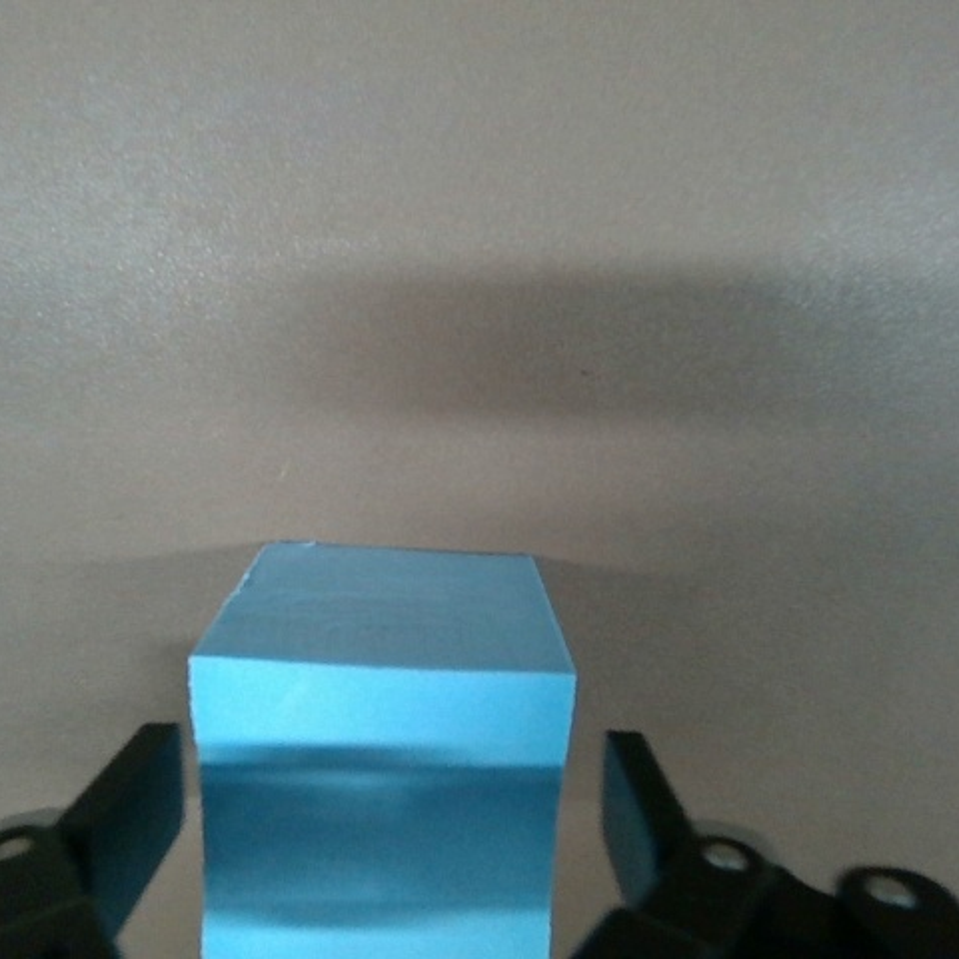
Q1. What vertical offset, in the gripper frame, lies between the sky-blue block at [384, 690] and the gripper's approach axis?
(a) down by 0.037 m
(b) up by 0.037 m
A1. b

